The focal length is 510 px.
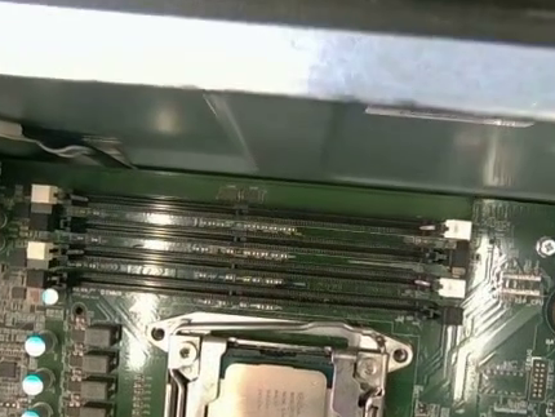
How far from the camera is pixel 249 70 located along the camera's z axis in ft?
0.16

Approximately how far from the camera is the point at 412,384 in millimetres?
195

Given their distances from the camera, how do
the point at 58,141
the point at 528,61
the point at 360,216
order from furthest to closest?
the point at 360,216
the point at 58,141
the point at 528,61

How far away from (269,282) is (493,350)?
0.304 ft

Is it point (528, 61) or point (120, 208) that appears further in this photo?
point (120, 208)

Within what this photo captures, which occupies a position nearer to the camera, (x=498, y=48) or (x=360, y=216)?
(x=498, y=48)

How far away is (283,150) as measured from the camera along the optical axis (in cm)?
14.1

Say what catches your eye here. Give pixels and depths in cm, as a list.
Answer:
- cpu [256, 416]: 18.8 cm

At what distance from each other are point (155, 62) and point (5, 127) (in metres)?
0.13

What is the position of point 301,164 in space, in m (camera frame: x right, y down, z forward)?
(0.008, -0.014, 0.163)

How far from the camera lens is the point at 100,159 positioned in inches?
7.91

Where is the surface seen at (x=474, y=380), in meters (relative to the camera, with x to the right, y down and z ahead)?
(0.078, 0.068, 0.194)

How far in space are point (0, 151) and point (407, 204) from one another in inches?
6.15

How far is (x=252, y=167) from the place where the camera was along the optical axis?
183 millimetres

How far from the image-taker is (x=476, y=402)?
19.4 centimetres

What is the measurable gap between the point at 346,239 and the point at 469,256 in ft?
0.15

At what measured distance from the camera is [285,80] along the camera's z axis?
5.0 centimetres

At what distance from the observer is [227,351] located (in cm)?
19.4
